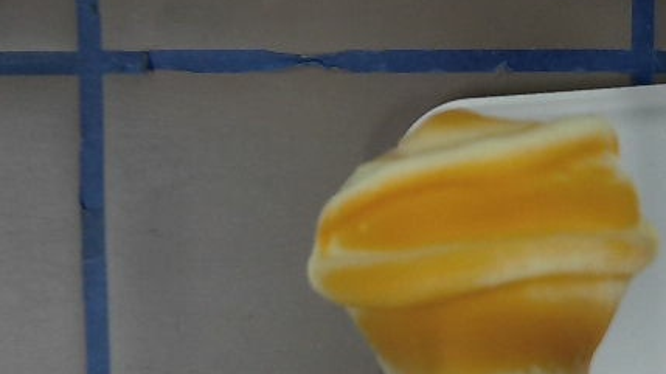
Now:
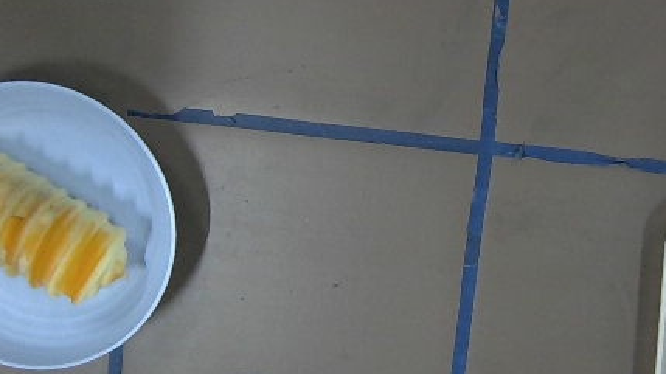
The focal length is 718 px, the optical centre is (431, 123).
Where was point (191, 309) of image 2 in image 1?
out of view
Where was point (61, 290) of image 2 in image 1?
out of view
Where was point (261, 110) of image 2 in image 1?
out of view
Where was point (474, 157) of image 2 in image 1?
[73, 80]
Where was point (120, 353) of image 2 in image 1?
out of view
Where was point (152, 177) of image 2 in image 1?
out of view
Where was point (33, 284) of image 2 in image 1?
out of view
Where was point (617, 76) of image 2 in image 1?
out of view
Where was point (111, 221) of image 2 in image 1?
out of view
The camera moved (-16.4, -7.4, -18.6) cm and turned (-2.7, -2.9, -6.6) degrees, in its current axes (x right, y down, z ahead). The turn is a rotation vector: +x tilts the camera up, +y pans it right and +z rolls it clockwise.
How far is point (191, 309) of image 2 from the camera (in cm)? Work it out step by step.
In image 1: out of view, so can't triangulate
Estimated depth ≈ 51.7 cm
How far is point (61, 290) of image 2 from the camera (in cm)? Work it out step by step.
In image 1: out of view, so can't triangulate
Estimated depth ≈ 47.4 cm
